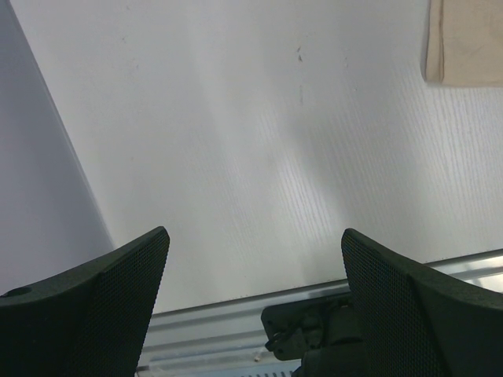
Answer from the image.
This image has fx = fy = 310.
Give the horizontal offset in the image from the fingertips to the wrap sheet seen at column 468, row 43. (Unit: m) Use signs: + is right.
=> 0.181
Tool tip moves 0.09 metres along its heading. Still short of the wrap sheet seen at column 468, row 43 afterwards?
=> yes
